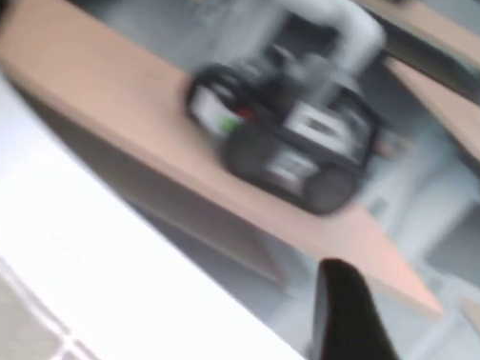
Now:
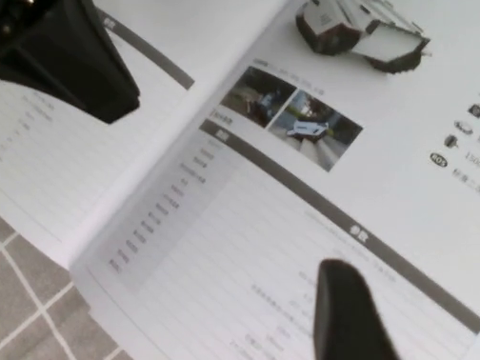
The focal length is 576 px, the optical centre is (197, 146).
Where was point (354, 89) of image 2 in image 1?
out of view
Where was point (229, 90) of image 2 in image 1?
out of view
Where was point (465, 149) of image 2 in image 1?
out of view
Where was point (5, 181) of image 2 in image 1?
out of view
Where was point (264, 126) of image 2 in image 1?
out of view
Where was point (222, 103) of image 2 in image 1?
out of view
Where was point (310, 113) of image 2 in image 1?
out of view
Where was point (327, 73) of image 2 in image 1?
out of view
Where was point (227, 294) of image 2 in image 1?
[144, 121]
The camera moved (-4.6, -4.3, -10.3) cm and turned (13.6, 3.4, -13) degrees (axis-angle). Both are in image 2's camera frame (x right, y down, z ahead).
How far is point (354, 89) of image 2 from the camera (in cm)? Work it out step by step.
Same point in image 1: out of view, so can't triangulate
Depth ≈ 30.1 cm
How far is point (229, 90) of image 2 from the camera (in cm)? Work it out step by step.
Same point in image 1: out of view, so can't triangulate
Depth ≈ 33.9 cm
